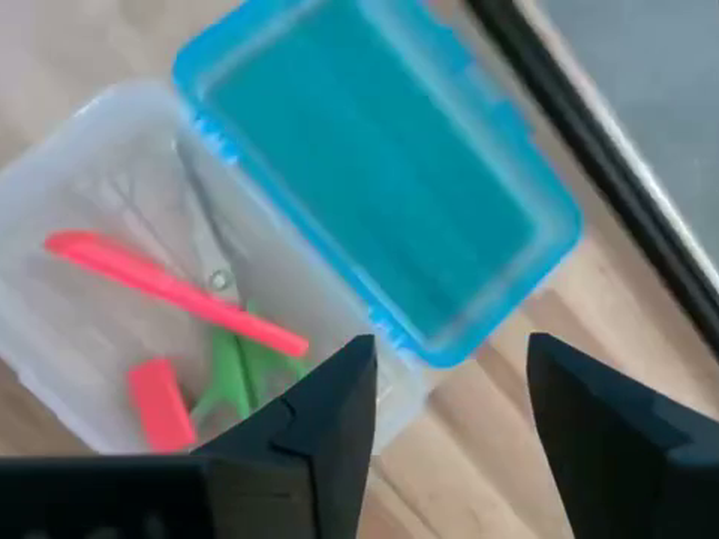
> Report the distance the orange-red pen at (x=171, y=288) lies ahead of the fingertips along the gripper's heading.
Approximately 13.4 cm.
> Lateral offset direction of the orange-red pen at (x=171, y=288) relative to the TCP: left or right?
Left.
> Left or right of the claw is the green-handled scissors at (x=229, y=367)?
Left.
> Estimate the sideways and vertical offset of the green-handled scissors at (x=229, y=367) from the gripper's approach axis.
10.7 cm to the left / 8.3 cm down.
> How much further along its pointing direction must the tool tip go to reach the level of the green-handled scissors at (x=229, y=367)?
Approximately 12.7 cm.
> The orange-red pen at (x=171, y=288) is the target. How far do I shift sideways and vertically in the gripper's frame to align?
13.4 cm to the left / 4.0 cm down.
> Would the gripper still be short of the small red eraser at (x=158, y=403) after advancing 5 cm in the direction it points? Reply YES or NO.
YES.
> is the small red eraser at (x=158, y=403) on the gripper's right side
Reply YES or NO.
NO.
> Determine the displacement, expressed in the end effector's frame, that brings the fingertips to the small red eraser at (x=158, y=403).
14.2 cm to the left / 9.7 cm down / 11.4 cm forward.
